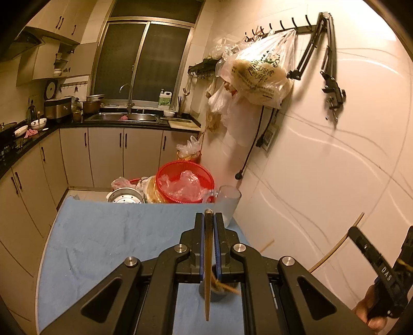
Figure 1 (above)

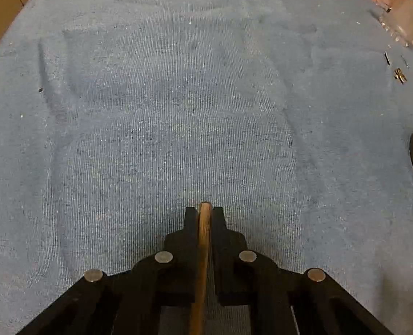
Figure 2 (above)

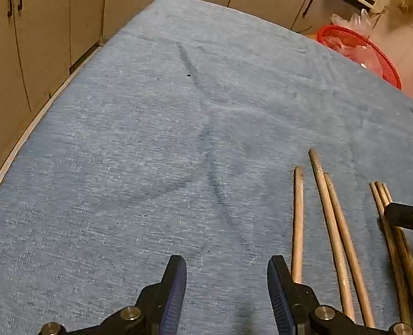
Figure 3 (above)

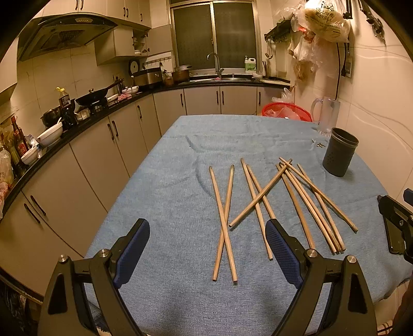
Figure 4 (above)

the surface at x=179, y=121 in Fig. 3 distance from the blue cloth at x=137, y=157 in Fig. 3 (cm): 5.4
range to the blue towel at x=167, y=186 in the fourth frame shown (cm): 30.6
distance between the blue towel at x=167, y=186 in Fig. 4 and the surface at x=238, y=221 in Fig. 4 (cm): 15.3
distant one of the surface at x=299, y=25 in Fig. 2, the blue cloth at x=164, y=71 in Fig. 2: surface at x=299, y=25 in Fig. 2
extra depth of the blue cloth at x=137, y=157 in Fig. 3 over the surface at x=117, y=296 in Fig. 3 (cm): 6.2
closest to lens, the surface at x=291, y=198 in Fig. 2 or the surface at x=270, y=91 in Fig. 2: surface at x=291, y=198 in Fig. 2
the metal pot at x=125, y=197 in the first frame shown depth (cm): 84.9
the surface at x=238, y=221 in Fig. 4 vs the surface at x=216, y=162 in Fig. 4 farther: surface at x=216, y=162 in Fig. 4
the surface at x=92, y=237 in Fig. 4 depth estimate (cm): 80.3
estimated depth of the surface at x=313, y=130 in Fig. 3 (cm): 27.8
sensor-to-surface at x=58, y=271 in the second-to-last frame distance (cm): 13.2
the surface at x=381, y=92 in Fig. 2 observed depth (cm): 18.0
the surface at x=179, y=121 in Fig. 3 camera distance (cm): 23.0
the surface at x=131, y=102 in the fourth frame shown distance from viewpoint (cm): 114.1
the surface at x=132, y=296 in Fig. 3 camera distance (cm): 13.6
